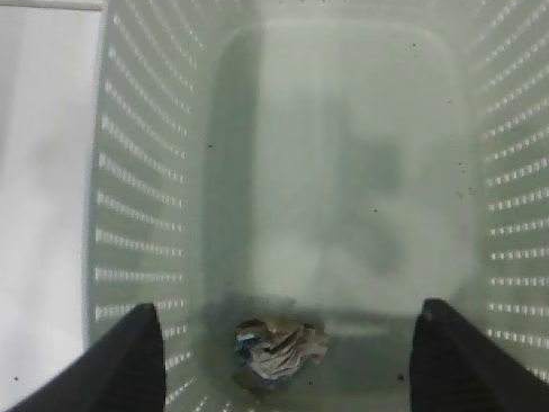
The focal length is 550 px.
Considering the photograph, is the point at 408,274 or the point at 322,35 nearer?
the point at 408,274

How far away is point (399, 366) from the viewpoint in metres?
0.232

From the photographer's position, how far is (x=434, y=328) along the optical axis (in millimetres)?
102

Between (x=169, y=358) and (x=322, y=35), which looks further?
(x=322, y=35)

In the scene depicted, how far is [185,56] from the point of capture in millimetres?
234

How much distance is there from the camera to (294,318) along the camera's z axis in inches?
9.32

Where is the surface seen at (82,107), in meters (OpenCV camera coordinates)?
(-0.088, -0.045, 0.258)

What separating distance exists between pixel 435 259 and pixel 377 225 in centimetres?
2.9

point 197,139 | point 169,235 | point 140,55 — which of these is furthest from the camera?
point 197,139

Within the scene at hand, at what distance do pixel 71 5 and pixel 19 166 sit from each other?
0.081 m

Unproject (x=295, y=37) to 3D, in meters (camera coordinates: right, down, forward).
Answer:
(0.010, -0.079, 0.260)

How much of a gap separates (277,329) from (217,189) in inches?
2.64

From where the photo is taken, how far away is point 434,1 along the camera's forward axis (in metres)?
0.246

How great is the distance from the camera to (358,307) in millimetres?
237

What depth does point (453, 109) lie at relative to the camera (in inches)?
9.90

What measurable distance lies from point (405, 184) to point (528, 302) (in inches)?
2.82

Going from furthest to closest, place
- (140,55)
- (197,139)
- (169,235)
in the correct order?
(197,139), (169,235), (140,55)

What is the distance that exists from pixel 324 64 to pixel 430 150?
63mm

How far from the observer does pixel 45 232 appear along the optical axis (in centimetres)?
24.8

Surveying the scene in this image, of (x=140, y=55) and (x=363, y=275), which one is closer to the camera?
(x=140, y=55)

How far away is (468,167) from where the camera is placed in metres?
0.245

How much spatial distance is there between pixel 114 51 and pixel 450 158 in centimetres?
15.1

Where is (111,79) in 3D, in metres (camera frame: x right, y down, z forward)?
(-0.050, -0.039, 0.173)
